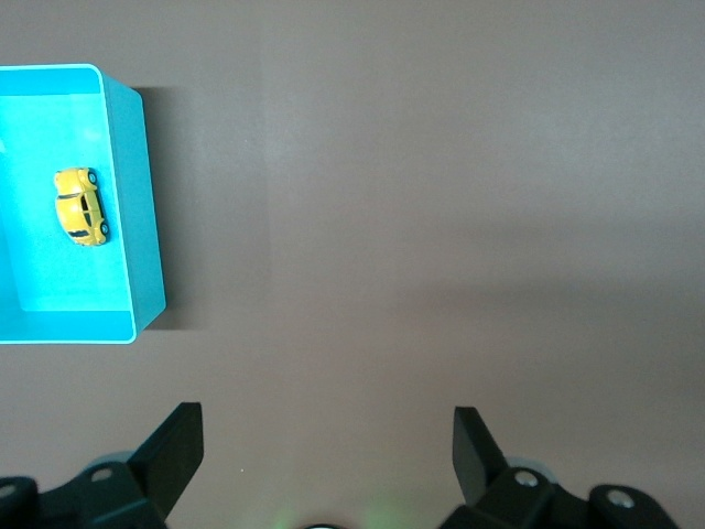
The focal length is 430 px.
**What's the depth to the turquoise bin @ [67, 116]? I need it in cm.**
roughly 56.6 cm

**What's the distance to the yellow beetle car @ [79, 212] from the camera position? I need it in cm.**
roughly 55.4 cm

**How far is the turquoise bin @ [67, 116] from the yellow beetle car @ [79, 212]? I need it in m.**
roughly 0.133 m

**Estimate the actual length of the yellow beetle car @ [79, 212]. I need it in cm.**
roughly 10.2 cm

